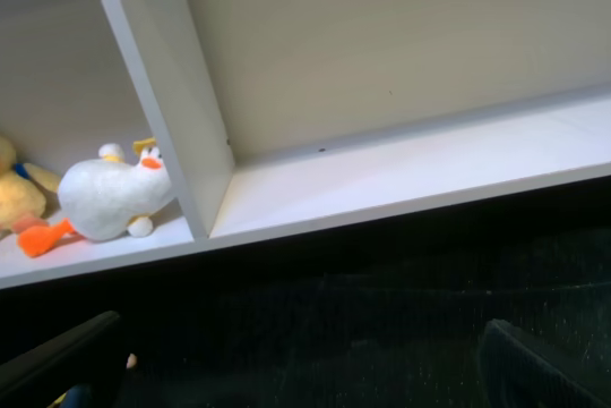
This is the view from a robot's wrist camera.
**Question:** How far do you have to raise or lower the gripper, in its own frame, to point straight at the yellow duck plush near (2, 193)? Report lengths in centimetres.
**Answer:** down by 10.3 cm

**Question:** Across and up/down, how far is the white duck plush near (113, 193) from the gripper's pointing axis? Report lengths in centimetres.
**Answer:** left by 17.6 cm; down by 7.3 cm

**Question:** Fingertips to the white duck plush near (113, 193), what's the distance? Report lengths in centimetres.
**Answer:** 29.3 cm

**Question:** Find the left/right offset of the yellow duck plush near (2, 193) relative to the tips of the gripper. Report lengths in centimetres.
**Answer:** left by 33.5 cm

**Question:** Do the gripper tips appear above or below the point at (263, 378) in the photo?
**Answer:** above

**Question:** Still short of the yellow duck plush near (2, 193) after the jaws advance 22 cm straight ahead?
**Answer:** yes

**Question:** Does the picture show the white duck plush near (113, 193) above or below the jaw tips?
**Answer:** above

